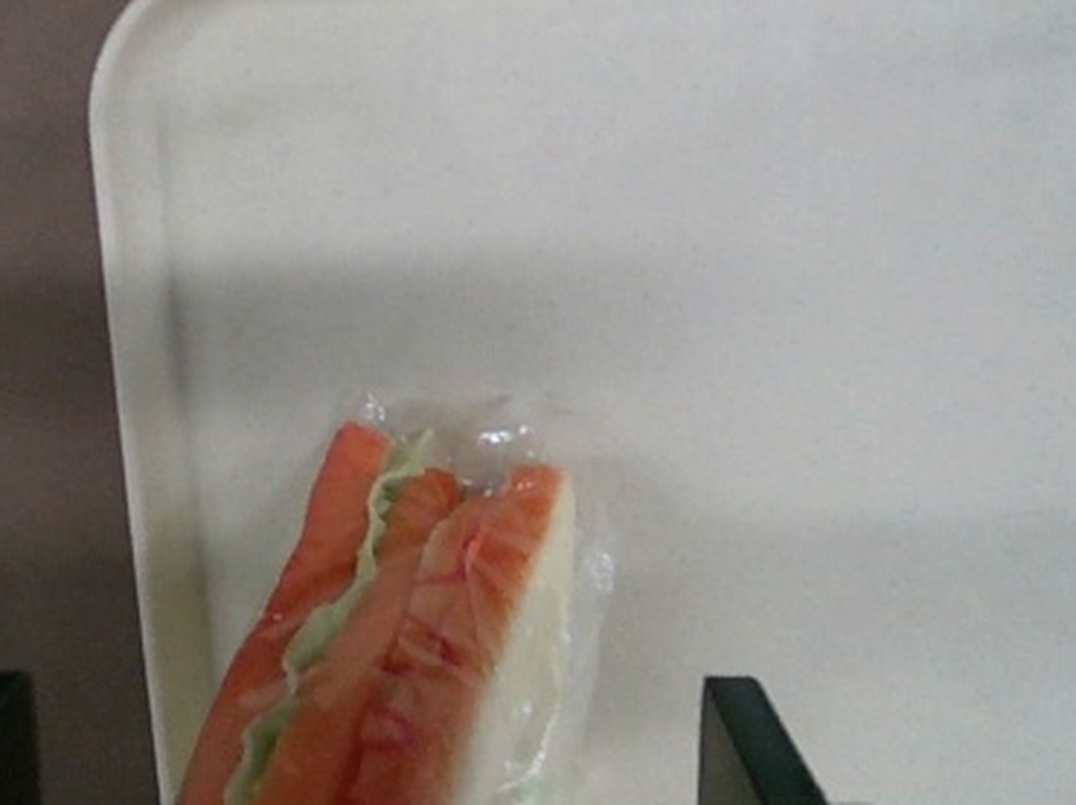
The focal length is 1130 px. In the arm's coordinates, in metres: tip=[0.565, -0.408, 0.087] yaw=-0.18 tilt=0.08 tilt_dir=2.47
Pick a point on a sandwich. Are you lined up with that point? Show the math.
Sandwich: pixel (396, 754)
Going straight down, the gripper lands at: (385, 666)
Error right in the image ≈ 0.003 m
Error up in the image ≈ -0.010 m
Image right, in the arm's axes = (cos(yaw), sin(yaw)) = (cos(-0.18), sin(-0.18)) = (0.984, -0.179)
Image up, in the arm's axes = (-sin(yaw), cos(yaw)) = (0.179, 0.984)
Move = error right × image right + error up × image up = 0.003 × (0.984, -0.179) + (-0.010) × (0.179, 0.984) = (0.001, -0.010) m
Goal = tip + move = (0.565, -0.408) + (0.001, -0.010) = (0.566, -0.418) m
Length of the move = √(0.001² + (-0.010)²) = 0.010 m
Lined up (within 0.02 m)? 0.010 < 0.02, so yes
